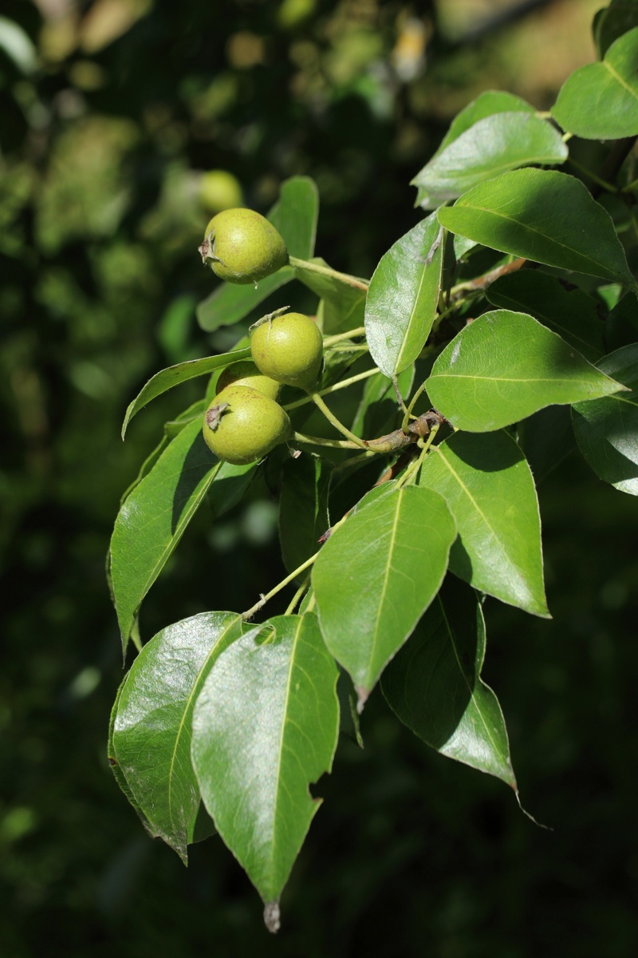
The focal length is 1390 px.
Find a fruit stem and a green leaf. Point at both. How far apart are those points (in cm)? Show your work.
Fruit stem: pixel (334, 388), depth: about 38.1 cm
Green leaf: pixel (266, 743), depth: about 33.0 cm
Gap across the image: about 8.9 cm
Depth gap = 38.1 - 33.0 = 5.1 cm
Total distance = sqrt(gap across the image^2 + depth gap^2) = sqrt(8.9^2 + 5.1^2) = 10.3 cm
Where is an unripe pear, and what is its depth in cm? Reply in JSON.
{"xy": [242, 246], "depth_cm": 37.1}
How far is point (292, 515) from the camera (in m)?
0.396
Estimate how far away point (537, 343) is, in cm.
33.6
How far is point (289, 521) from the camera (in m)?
0.396
